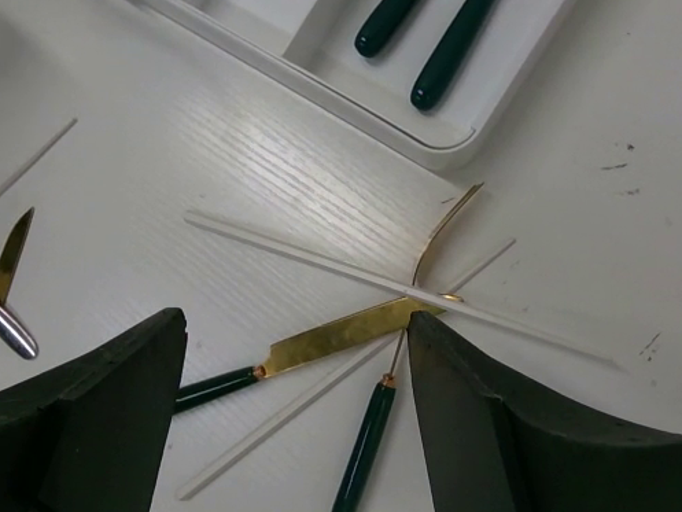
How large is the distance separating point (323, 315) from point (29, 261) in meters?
0.20

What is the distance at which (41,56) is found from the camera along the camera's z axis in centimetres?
34.8

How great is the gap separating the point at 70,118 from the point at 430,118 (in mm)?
230

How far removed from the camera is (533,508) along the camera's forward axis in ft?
0.21

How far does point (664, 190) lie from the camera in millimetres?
260

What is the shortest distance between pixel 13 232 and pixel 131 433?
0.987 feet

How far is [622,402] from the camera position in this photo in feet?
0.84

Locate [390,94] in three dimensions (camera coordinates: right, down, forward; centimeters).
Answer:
(2.6, -8.6, 28.6)

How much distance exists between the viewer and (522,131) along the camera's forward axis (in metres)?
0.28

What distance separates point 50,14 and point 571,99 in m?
0.33

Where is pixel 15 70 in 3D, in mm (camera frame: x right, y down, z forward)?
(-222, -126, 353)

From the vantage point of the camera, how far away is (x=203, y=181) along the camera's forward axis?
1.032 ft

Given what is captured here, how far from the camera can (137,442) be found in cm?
11.0

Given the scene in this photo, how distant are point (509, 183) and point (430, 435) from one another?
0.602ft

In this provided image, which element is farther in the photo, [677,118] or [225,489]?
[225,489]

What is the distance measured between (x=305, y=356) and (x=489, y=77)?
172mm

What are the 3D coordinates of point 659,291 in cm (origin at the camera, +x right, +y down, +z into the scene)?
(14.9, 1.7, 25.7)

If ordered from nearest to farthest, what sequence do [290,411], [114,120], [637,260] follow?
[637,260]
[290,411]
[114,120]

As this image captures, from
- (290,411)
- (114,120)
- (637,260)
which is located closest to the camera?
(637,260)

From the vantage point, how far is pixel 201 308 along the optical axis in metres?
0.31

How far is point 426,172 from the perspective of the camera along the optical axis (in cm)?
28.6

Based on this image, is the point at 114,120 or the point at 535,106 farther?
the point at 114,120
